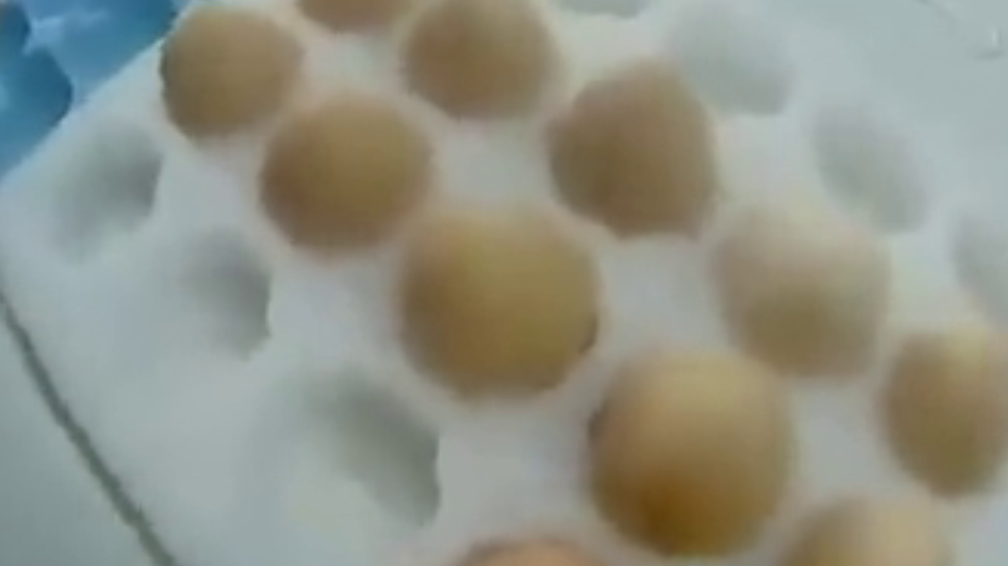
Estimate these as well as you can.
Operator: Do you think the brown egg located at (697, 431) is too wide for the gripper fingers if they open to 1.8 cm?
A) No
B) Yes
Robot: B) Yes
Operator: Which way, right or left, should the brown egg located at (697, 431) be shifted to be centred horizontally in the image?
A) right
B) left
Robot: B) left
